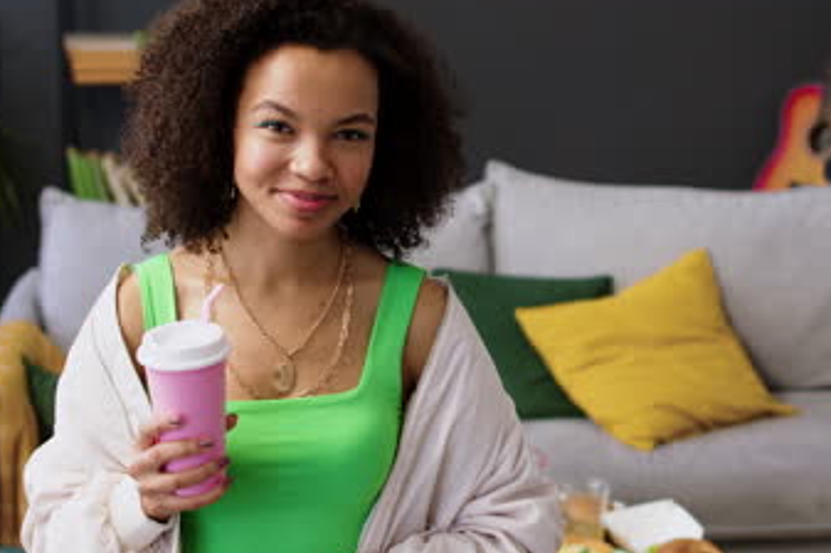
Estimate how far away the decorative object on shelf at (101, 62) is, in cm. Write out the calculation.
Opposite edges: (64, 51), (141, 51)
True size ≈ 23.0 cm
Size in pixels = 141 − 64 = 77 px
Focal length ≈ 1460 px
Depth = focal length × true size / size in pixels = 1460 × 23.0 / 77 = 436.1 cm
